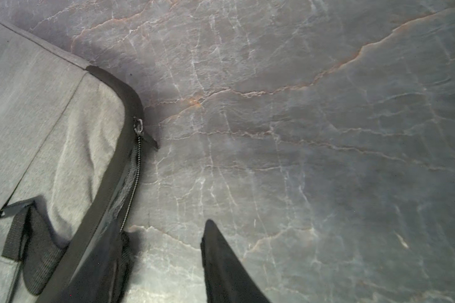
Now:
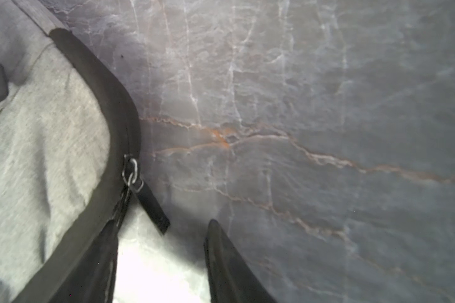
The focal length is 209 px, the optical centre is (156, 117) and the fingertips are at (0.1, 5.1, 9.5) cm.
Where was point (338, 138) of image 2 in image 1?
[255, 80]
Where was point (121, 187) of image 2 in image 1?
[134, 135]
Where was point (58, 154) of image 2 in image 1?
[95, 129]
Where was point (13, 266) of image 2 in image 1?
[73, 206]
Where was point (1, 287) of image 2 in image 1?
[66, 225]
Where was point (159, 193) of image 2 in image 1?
[166, 146]
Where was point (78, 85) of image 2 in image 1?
[104, 89]
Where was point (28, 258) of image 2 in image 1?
[82, 198]
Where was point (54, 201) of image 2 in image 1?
[95, 155]
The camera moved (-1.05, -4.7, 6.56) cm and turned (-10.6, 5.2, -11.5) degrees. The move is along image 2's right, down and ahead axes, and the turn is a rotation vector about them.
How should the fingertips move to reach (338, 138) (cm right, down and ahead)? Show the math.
Match in image 1: (255, 80)
Lens distortion: small
Without the rotation = (255, 80) rotated by (10.6, -5.2, 11.5) degrees = (245, 60)
Parallax in x = 245 − 338 = -93 px
Pixels from centre = 245 − 156 = 89 px
Depth = (focal length × move right − pixels from centre × move ahead) ÷ parallax = (209 × (-1.05) − 89 × 6.56) ÷ (-93) = (-219.45 − 583.84) ÷ (-93) = -803.29 ÷ (-93) = 8.6 cm
Right of the camera = (x − centre x) × depth ÷ focal length = (338 − 156) × 8.6 ÷ 209 = 7.5 cm
Down from the camera = (y − centre y) × depth ÷ focal length = (138 − 117) × 8.6 ÷ 209 = 0.9 cm
From the fingertips = (right, down, depth) − fingertips = (7.5, 0.9, 8.6) − (0.1, 5.1, 9.5) = (7.4, -4.2, -0.9) cm
Between the fingers? no
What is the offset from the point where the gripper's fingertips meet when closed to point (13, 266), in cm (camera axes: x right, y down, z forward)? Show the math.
Match in image 1: (73, 206)
Lens distortion: small
Without the rotation = (73, 206) rotated by (10.6, -5.2, 11.5) degrees = (43, 147)
Parallax in y = 147 − 266 = -119 px
Pixels from centre = 147 − 117 = 30 px
Depth = (focal length × move down − pixels from centre × move ahead) ÷ parallax = (209 × (-4.7) − 30 × 6.56) ÷ (-119) = (-982.3 − 196.8) ÷ (-119) = -1179.1 ÷ (-119) = 9.9 cm
Right of the camera ≈ -6.8 cm
Down from the camera ≈ 6.6 cm
From the fingertips = (right, down, depth) − fingertips = (-6.8, 6.6, 9.9) − (0.1, 5.1, 9.5) = (-6.9, 1.5, 0.4) cm
Between the fingers? no
